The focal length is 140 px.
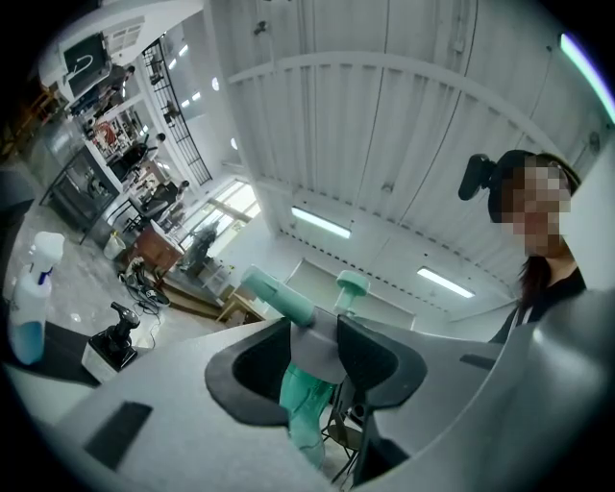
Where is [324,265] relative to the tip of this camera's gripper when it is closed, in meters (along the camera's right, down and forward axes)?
(0.318, 0.517, 3.817)

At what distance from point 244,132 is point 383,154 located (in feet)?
7.494

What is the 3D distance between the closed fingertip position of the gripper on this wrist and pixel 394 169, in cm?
195.0

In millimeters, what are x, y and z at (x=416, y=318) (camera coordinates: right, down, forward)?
(2718, 1929, 3078)

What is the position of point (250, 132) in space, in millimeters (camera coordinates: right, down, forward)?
(-1108, -2019, 2096)

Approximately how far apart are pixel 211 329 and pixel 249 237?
103.09 inches

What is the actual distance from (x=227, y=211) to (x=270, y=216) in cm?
219.5

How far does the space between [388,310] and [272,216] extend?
13.115ft

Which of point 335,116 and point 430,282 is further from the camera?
point 430,282

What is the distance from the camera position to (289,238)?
14.298 ft

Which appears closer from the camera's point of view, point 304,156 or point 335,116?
point 335,116

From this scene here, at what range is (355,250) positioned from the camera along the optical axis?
3243mm

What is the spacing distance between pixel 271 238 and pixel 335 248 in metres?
1.950

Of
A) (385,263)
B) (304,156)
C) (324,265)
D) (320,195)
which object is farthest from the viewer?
(324,265)

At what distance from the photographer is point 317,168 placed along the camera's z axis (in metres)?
2.108

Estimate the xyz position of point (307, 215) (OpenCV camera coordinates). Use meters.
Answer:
(-0.077, -0.514, 2.521)

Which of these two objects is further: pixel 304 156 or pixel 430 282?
pixel 430 282

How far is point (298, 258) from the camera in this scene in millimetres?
4063

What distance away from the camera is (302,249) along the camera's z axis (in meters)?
4.186

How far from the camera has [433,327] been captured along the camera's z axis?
2.884 meters

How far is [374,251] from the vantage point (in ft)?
9.443

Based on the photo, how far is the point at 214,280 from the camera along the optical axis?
3.201 metres

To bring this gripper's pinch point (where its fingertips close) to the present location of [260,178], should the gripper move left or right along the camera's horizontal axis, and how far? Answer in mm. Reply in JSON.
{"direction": "left", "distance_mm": 1097}

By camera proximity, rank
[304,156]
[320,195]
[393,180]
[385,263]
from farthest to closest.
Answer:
[385,263]
[320,195]
[304,156]
[393,180]

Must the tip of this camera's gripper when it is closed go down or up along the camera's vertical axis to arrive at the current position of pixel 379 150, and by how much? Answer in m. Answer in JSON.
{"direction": "up", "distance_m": 1.154}

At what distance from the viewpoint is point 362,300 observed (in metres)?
3.562

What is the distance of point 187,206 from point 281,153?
17.169ft
